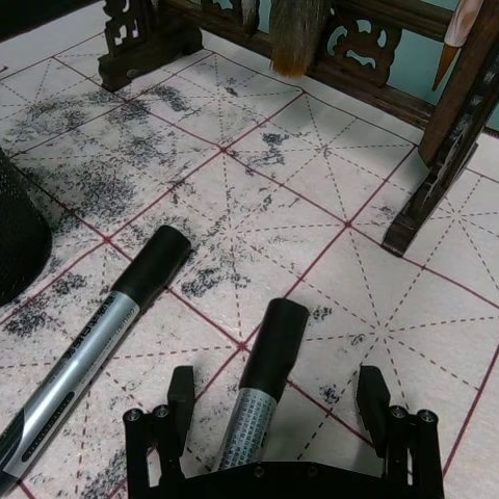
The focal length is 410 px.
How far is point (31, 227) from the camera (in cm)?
21.1
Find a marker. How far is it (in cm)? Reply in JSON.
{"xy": [152, 269], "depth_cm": 20.5}
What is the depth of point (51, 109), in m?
0.305
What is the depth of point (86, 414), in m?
0.177
